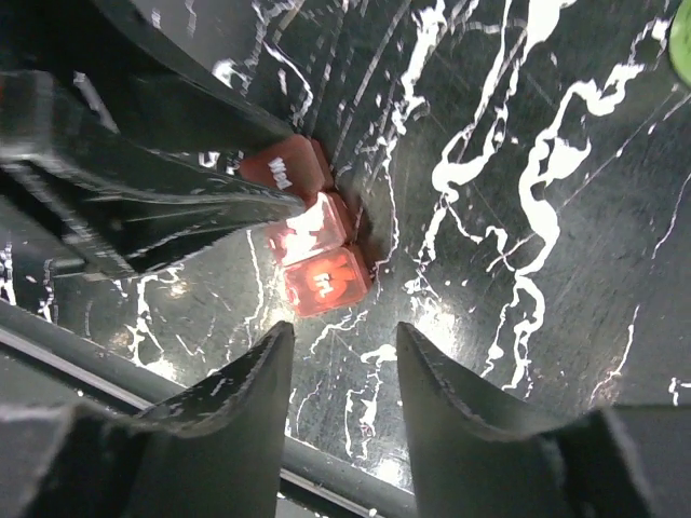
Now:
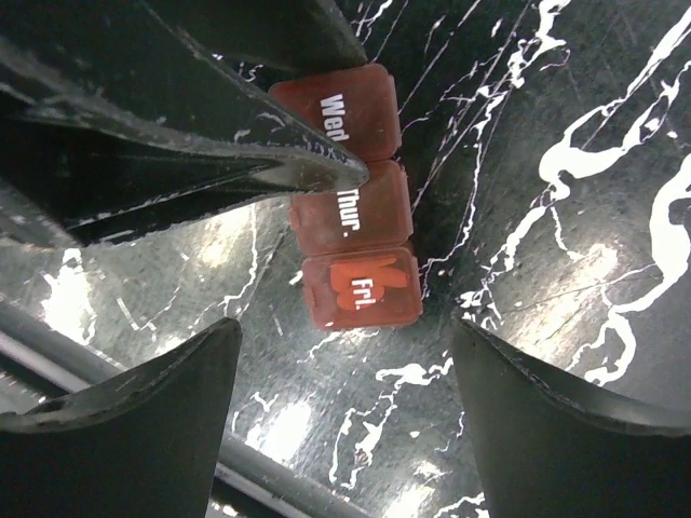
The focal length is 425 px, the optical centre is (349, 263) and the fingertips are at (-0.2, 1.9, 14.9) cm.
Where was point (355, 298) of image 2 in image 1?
[319, 289]
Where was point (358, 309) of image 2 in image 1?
[324, 297]
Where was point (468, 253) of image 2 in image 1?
[401, 252]
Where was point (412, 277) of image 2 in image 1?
[357, 269]
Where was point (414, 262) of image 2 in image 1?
[356, 260]
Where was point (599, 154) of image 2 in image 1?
[470, 164]
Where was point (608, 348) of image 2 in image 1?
[524, 304]
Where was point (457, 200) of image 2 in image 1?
[383, 216]
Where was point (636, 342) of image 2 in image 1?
[543, 296]
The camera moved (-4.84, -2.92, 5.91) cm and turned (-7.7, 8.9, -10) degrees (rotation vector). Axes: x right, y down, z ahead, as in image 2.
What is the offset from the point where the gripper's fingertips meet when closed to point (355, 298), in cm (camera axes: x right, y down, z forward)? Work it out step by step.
In image 1: (319, 289)
Lens distortion: small
With the camera's turn undone = (319, 289) rotated by (7.7, -8.9, 10) degrees = (252, 220)
Parallax in x = 252 - 355 = -103 px
Pixels from centre = 252 - 349 = -97 px
Depth = (focal length × move right - pixels from centre × move ahead) / parallax = (425 × (-4.84) - (-97) × 5.91) / (-103) = (-2057 - (-573.27)) / (-103) = -1483.73 / (-103) = 14.4 cm
Right of the camera = (x - centre x) × depth / focal length = (355 - 349) × 14.4 / 425 = 0.2 cm
Down from the camera = (y - centre y) × depth / focal length = (298 - 263) × 14.4 / 425 = 1.2 cm
Offset = (right, down, depth) - fingertips = (0.2, 1.2, 14.4) - (-0.2, 1.9, 14.9) = (0.4, -0.7, -0.5) cm
If I closed now, would that point be between the fingertips? yes
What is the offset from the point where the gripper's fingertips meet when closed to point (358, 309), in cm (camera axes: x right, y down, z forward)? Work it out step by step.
In image 1: (324, 297)
Lens distortion: small
With the camera's turn undone = (324, 297) rotated by (7.7, -8.9, 10) degrees = (256, 229)
Parallax in x = 256 - 358 = -102 px
Pixels from centre = 256 - 349 = -93 px
Depth = (focal length × move right - pixels from centre × move ahead) / parallax = (425 × (-4.84) - (-93) × 5.91) / (-102) = (-2057 - (-549.63)) / (-102) = -1507.37 / (-102) = 14.8 cm
Right of the camera = (x - centre x) × depth / focal length = (358 - 349) × 14.8 / 425 = 0.3 cm
Down from the camera = (y - centre y) × depth / focal length = (309 - 263) × 14.8 / 425 = 1.6 cm
Offset = (right, down, depth) - fingertips = (0.3, 1.6, 14.8) - (-0.2, 1.9, 14.9) = (0.5, -0.3, -0.1) cm
If I closed now, would that point be between the fingertips? yes
